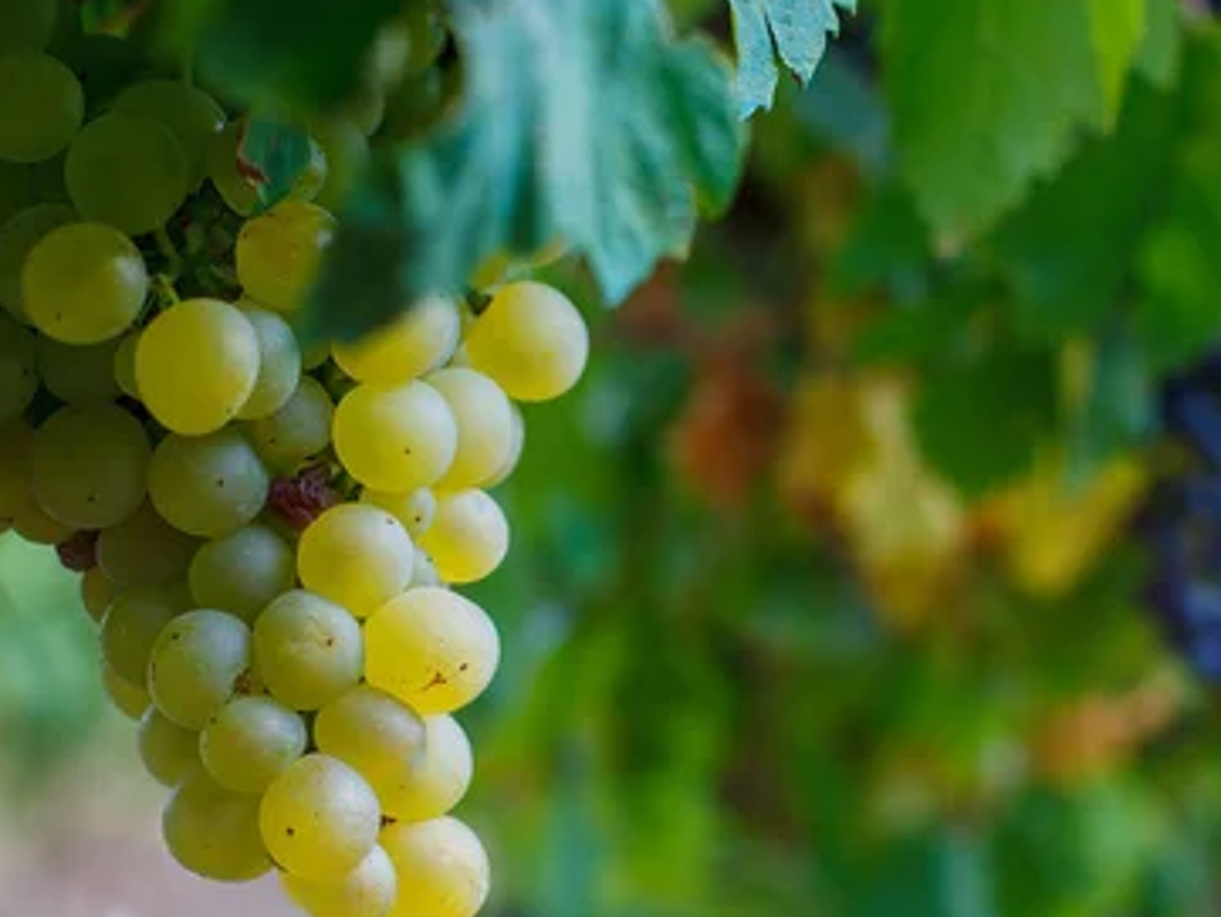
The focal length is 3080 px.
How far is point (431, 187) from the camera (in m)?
0.32
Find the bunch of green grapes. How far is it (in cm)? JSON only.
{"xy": [184, 444], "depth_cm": 38.3}
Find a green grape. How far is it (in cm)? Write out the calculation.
Location: (431, 651)
Edges: (366, 637), (495, 661)
Span in pixels = √((495 − 366)² + (661 − 637)²) = 131 px
True span ≈ 1.6 cm
Distance = focal length × true span / span in pixels = 3080 × 1.6 / 131 = 37.6 cm
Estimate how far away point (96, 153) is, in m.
0.38
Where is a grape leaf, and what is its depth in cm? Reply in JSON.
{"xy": [546, 126], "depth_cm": 33.3}
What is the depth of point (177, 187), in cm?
37.8
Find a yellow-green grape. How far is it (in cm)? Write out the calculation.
Location: (197, 367)
Edges: (180, 431), (211, 299)
Span in pixels = √((211 − 180)² + (431 − 299)²) = 136 px
True span ≈ 1.6 cm
Distance = focal length × true span / span in pixels = 3080 × 1.6 / 136 = 36.2 cm
